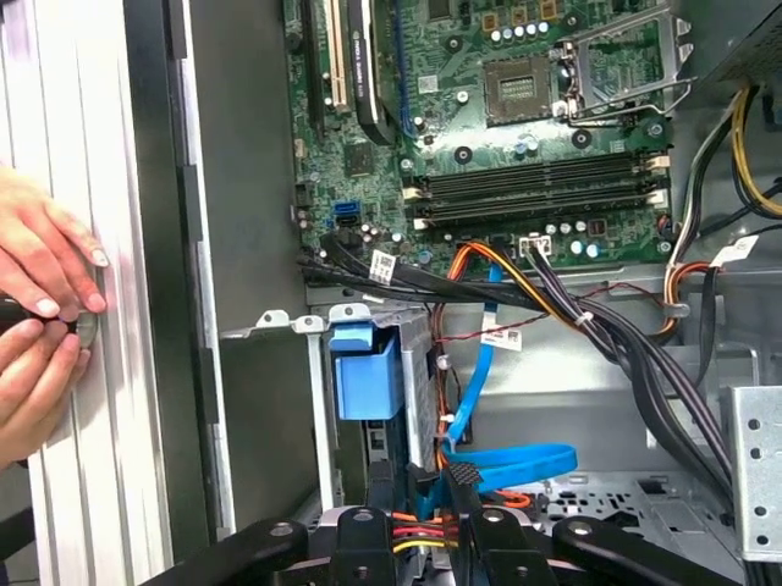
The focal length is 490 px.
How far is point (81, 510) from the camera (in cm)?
42.8
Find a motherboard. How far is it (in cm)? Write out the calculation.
Position in the image: (504, 122)
Endpoints: (295, 136), (671, 136)
Size in pixels = 671 - 295 = 376 px
Physical size ≈ 24.8 cm
Depth = focal length × physical size / size in pixels = 490 × 24.8 / 376 = 32.3 cm
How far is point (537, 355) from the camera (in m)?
0.334
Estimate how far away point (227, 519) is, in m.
0.203
